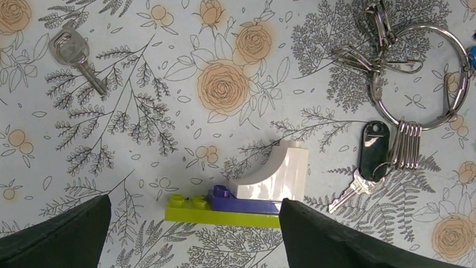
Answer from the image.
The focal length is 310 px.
(1) Which way would a fan aimed from the grey key at 68,44 at the black key at 376,132 push the air, right or left as seen by the camera?
(1) left
(2) right
Solution: 2
(2) Suppose the gripper grabbed at its current spot and missed the grey key at 68,44; from the camera's view, was the grey key at 68,44 to the left or right of the miss?
(1) left
(2) right
Solution: 1
(3) Suppose the black key at 376,132 stays put and the gripper edges right from the camera's view. Does the gap between them shrink?
(1) no
(2) yes
Solution: 2
